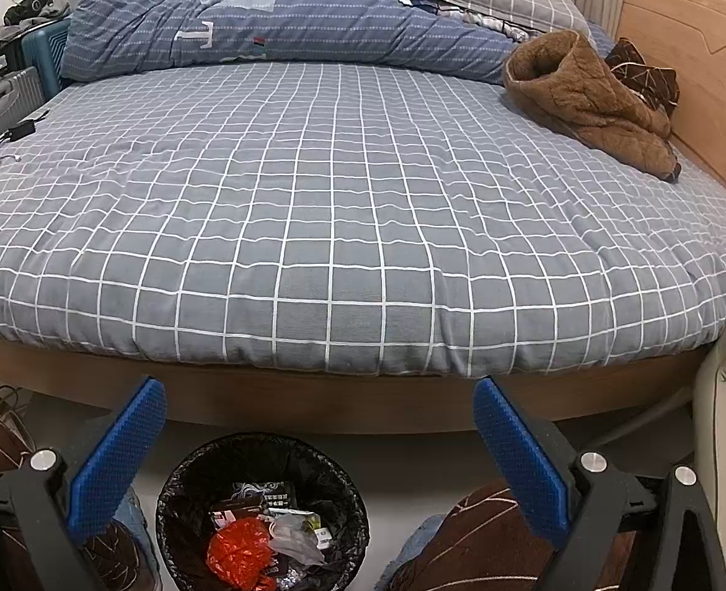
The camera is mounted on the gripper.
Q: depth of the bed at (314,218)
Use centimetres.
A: 42.2
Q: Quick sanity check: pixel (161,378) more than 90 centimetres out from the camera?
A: No
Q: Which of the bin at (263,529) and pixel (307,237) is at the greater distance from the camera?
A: bin at (263,529)
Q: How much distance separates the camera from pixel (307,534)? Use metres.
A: 0.524
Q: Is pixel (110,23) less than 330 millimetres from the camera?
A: No
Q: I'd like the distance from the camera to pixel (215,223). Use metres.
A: 0.406
